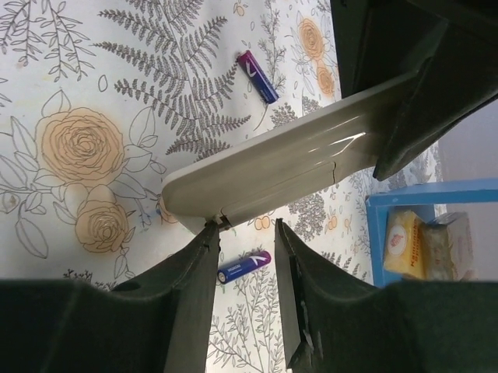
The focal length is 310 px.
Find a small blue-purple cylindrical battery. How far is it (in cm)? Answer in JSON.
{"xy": [246, 58], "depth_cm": 22.3}
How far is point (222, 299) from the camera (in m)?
0.203
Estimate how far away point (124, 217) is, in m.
0.163
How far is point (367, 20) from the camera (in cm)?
10.9
